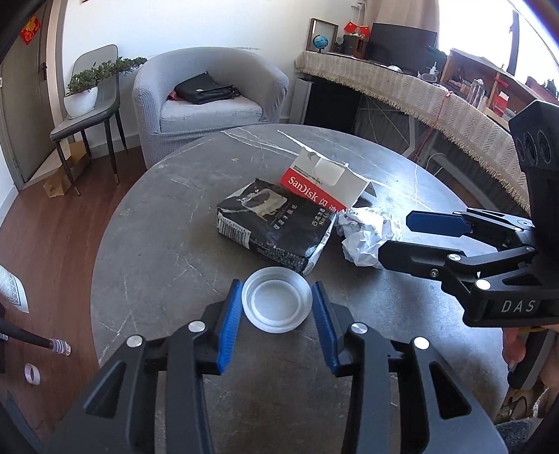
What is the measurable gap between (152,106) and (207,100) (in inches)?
12.64

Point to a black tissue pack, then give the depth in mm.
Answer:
[275, 223], 143 mm

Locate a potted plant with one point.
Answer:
(85, 93)

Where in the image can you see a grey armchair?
[211, 115]

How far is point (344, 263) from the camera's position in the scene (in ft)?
0.513

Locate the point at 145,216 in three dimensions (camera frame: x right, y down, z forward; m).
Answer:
(-0.114, -0.009, 0.159)

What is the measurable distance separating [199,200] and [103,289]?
111mm

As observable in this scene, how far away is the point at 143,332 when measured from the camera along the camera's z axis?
9.8 centimetres

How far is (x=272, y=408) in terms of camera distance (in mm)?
83

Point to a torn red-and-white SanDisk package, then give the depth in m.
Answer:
(324, 181), 0.188 m

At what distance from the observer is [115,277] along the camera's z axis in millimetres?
117

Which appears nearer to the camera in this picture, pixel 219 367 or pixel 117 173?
pixel 219 367

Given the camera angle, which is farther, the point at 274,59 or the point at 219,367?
the point at 274,59

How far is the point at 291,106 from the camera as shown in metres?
1.515

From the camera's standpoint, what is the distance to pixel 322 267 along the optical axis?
151 mm

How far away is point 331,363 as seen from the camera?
6.8 centimetres

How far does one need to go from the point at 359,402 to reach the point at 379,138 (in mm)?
1691

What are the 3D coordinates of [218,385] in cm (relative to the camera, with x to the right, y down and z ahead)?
(-3.1, 8.2, 8.8)

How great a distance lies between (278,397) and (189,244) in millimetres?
118

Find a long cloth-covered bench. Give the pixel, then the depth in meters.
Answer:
(420,93), 0.636 meters

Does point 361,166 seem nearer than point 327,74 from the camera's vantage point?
Yes

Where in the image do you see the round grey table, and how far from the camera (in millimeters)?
(159, 244), 143 millimeters

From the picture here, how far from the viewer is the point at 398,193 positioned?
24.4 cm
